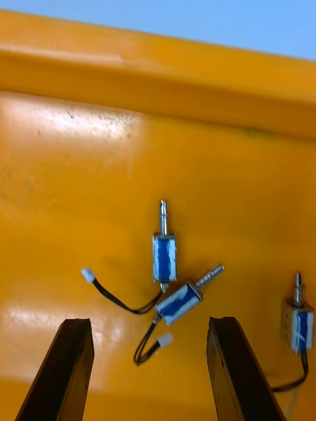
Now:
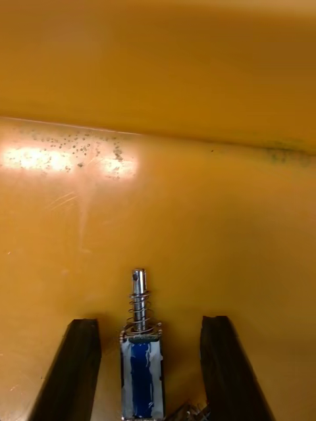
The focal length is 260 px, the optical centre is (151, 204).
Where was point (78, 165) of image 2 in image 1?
[127, 135]
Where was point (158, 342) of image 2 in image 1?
[173, 239]
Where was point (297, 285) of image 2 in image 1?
[258, 213]
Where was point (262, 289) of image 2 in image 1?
[236, 214]
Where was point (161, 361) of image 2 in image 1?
[175, 251]
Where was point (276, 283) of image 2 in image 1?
[245, 211]
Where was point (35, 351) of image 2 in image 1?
[100, 247]
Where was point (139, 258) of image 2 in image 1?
[163, 194]
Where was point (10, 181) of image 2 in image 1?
[84, 144]
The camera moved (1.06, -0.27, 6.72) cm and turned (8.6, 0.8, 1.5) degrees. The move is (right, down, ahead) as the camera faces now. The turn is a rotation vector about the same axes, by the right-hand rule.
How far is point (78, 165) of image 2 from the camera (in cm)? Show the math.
In image 1: (127, 135)
Lens distortion: small
With the camera's turn undone = (127, 135) rotated by (-8.6, -0.8, -1.5) degrees = (123, 176)
Disparity in x = 123 - 78 = 45 px
Pixels from centre = 123 - 151 = -28 px
Depth = (focal length * move right - pixels from centre * move ahead) / disparity = (260 * 1.06 - (-28) * 6.72) / 45 = (275.6 - (-188.16)) / 45 = 463.76 / 45 = 10.3 cm
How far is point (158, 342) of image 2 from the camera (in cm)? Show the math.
In image 1: (173, 239)
Lens distortion: small
With the camera's turn undone = (173, 239) rotated by (-8.6, -0.8, -1.5) degrees = (171, 279)
Disparity in y = 279 - 342 = -63 px
Pixels from centre = 279 - 204 = 75 px
Depth = (focal length * move down - pixels from centre * move ahead) / disparity = (260 * (-0.27) - 75 * 6.72) / (-63) = (-70.2 - 504) / (-63) = -574.2 / (-63) = 9.1 cm
